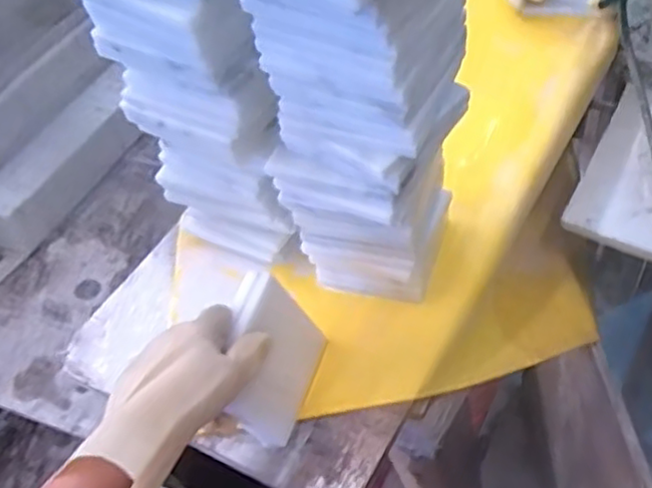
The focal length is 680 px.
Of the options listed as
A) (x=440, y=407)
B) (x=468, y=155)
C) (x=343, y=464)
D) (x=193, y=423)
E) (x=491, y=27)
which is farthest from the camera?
(x=491, y=27)

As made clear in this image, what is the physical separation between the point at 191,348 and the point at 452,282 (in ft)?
0.83

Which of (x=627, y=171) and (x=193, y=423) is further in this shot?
(x=627, y=171)

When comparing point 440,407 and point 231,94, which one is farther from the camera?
point 440,407

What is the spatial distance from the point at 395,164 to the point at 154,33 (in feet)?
0.59

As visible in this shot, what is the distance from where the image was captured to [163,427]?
0.44 meters

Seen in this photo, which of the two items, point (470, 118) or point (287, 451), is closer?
point (287, 451)

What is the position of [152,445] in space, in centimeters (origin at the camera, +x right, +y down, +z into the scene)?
(-9.6, 11.9, 42.8)

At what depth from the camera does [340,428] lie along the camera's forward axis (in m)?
0.56

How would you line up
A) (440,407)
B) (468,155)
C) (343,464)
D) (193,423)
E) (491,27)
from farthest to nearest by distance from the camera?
(491,27) → (468,155) → (440,407) → (343,464) → (193,423)

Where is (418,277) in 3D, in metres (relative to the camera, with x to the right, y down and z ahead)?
(0.084, 0.029, 0.589)

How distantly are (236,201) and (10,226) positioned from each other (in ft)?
3.31

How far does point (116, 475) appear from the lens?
416 mm

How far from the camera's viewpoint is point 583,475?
881 mm

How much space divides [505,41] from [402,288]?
38.3cm

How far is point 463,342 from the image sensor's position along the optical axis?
2.045ft

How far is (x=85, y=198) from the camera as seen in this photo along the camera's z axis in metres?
1.54

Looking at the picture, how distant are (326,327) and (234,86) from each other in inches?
9.37

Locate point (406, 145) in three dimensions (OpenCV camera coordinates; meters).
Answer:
(0.056, -0.066, 0.451)

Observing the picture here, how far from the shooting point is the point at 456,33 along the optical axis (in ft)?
1.50

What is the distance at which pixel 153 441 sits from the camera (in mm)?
430

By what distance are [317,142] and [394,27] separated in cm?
12.5

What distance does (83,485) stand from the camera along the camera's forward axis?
0.41 metres
